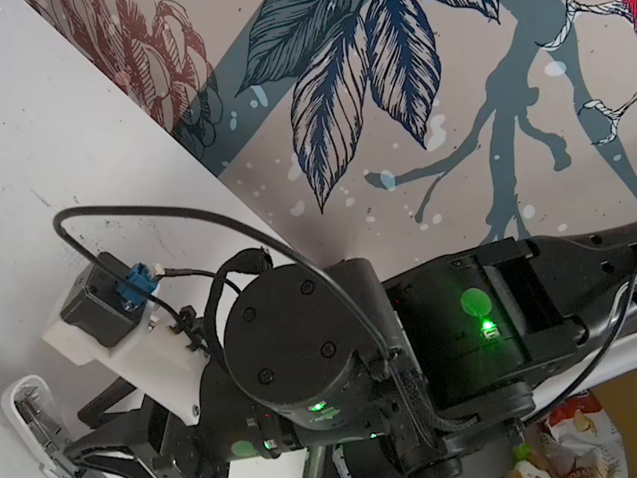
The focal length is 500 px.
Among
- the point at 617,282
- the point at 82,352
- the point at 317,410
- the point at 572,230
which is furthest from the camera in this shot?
the point at 572,230

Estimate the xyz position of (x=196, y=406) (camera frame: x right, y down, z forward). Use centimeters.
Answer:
(-6.7, 8.6, 26.5)

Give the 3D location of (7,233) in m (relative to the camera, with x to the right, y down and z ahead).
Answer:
(-0.253, -0.004, 0.391)

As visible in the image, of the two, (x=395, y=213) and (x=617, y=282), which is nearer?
(x=617, y=282)

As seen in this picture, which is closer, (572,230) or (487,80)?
(487,80)

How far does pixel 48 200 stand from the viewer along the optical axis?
440mm

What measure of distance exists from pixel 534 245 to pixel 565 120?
38.9cm

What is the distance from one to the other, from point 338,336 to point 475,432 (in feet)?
0.351

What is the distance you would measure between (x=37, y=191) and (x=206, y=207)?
0.659 feet

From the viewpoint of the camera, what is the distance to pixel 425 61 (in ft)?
1.978

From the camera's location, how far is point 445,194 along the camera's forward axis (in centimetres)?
69.1

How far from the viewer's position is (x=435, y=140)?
25.66 inches

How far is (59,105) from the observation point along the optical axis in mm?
518

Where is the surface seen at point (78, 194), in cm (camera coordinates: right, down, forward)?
(-23.0, -3.9, 46.8)

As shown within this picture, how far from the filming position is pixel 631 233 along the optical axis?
0.303 metres

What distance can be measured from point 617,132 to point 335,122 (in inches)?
12.57

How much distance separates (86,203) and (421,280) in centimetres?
33.9

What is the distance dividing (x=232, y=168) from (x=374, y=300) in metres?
0.542

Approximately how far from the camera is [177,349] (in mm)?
257

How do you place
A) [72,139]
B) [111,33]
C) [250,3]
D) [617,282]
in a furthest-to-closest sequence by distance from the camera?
[111,33] → [250,3] → [72,139] → [617,282]

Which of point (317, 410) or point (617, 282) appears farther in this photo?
point (617, 282)

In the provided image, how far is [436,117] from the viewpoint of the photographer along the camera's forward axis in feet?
2.085

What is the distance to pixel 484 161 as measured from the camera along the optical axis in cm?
65.8
